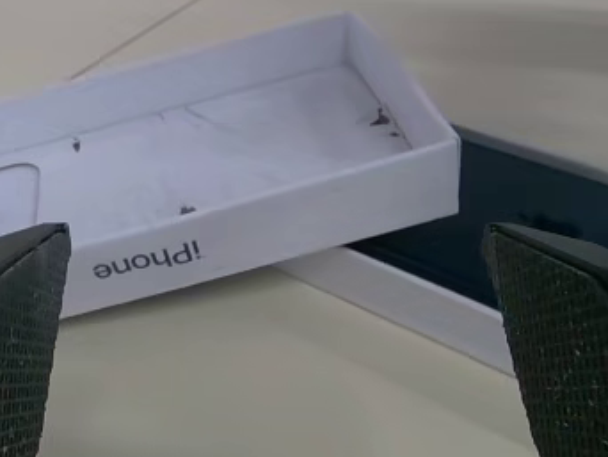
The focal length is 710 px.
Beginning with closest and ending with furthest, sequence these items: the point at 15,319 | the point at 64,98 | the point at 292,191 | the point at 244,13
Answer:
the point at 15,319 → the point at 292,191 → the point at 64,98 → the point at 244,13

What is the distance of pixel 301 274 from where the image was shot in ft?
0.774

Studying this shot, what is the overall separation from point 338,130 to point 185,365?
0.331ft

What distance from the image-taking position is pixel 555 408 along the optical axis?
89 mm

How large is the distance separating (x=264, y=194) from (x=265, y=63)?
0.324 feet

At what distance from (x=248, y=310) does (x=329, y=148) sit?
0.209 ft

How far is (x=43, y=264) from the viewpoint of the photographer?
0.089 m

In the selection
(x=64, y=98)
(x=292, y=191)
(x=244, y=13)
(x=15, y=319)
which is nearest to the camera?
(x=15, y=319)

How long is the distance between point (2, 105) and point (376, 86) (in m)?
0.142

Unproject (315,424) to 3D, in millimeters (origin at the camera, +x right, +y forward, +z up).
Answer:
(3, 194, -52)

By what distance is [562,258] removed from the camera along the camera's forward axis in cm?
8.9

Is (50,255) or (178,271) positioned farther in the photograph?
(178,271)

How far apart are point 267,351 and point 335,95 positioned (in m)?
0.108

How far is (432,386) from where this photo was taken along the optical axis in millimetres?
207

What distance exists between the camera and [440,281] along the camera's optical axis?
21.4 centimetres

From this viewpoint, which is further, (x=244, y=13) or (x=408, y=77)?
(x=244, y=13)

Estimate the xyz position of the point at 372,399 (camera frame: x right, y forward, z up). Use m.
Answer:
(0.018, 0.202, -0.047)

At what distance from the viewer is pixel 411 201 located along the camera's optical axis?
0.210 metres

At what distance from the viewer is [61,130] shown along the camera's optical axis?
267 millimetres

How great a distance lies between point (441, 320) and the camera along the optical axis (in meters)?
0.216

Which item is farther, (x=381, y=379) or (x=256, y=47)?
(x=256, y=47)

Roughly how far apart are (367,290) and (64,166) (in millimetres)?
122

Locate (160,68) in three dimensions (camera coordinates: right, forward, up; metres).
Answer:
(-0.055, 0.263, 0.062)
